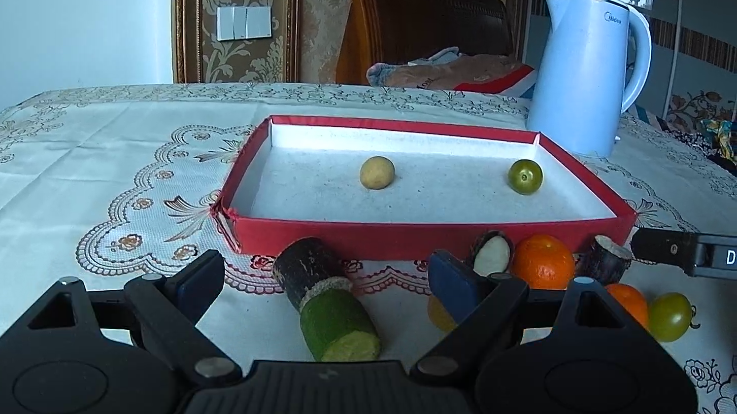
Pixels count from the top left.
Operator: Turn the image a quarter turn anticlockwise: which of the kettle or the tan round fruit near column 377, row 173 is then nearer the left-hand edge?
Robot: the kettle
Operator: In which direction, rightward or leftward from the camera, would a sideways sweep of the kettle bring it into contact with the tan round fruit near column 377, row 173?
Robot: leftward
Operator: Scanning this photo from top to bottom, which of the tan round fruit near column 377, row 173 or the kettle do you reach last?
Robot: the tan round fruit
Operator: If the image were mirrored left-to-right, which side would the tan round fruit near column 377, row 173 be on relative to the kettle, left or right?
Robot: right
